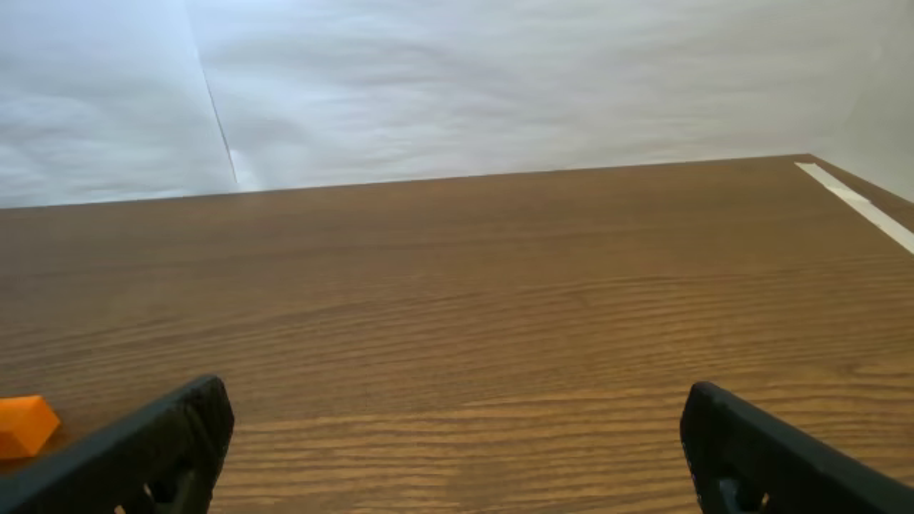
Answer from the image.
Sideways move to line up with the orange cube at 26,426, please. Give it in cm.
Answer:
left by 27.0 cm
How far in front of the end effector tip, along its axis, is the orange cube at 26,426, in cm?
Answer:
9.5 cm
